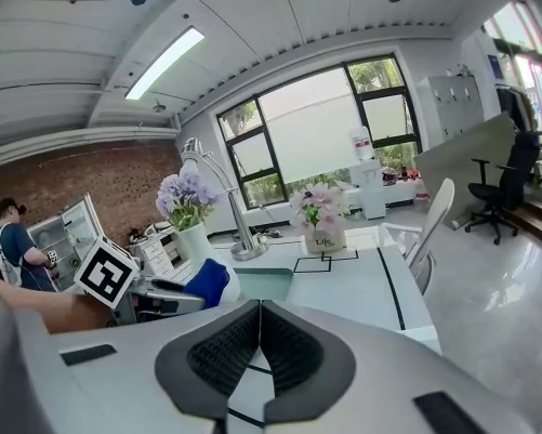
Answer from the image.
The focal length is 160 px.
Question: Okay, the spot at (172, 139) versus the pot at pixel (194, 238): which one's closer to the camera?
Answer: pot at pixel (194, 238)

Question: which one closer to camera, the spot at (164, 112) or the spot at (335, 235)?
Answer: spot at (335, 235)

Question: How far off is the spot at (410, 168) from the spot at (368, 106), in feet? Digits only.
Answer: 4.2

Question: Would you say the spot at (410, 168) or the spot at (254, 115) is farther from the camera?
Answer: spot at (254, 115)

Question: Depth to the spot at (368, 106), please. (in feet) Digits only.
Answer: 7.4

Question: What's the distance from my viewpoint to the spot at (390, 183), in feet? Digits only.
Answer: 7.7

